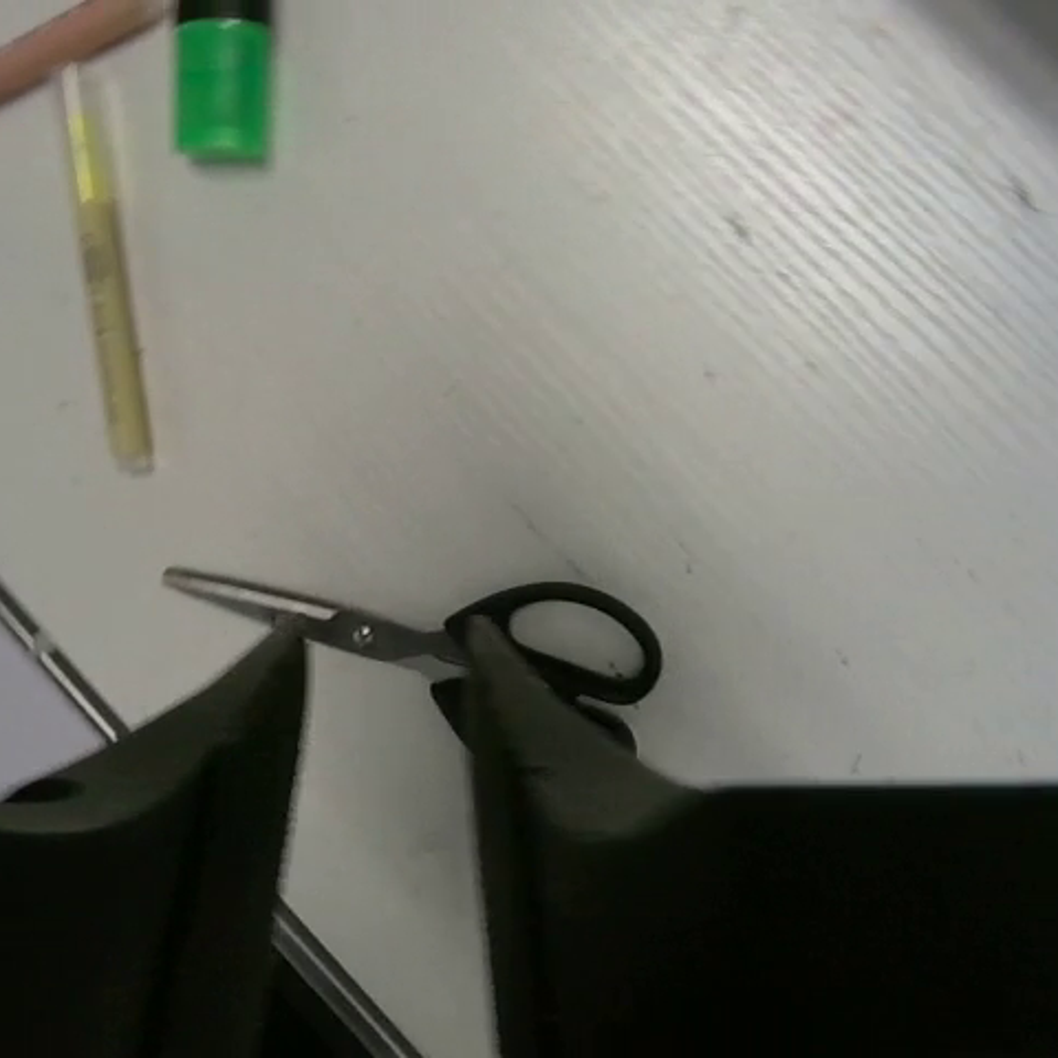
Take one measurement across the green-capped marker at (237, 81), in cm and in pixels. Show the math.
Real size ≈ 2.5 cm
Edges: (177, 81), (270, 81)
Apparent size = 270 − 177 = 93 px
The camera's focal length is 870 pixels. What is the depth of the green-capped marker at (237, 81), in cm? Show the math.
Distance from the camera = focal length × real size / apparent size = 870 × 2.5 / 93 = 23.4 cm
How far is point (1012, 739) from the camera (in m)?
0.220
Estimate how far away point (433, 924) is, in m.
0.282
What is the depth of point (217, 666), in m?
0.286
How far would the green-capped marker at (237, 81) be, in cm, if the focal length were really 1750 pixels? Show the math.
Distance from the camera = focal length × real size / apparent size = 1750 × 2.5 / 93 = 47.0 cm
